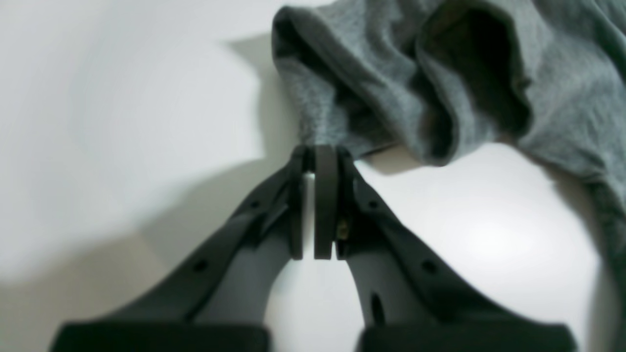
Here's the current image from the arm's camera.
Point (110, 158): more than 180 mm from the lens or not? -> No
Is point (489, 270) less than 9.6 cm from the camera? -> No
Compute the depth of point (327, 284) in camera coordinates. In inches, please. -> 5.0 in or so.
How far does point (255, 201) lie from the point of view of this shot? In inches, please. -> About 3.4 in.
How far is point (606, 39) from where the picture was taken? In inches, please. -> Maybe 6.1 in.
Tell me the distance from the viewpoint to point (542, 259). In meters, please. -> Somewhere near 0.143 m.
